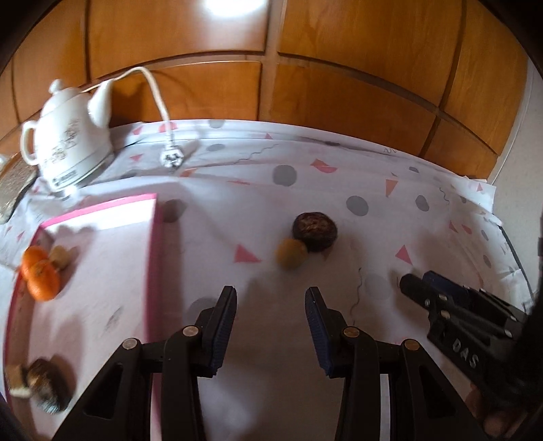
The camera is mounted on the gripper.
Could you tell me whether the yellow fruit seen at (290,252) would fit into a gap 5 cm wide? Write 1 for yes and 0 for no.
1

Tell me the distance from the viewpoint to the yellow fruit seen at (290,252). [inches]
6.6

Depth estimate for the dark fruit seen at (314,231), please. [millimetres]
185

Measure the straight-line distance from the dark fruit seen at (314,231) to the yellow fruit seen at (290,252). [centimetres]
3.4

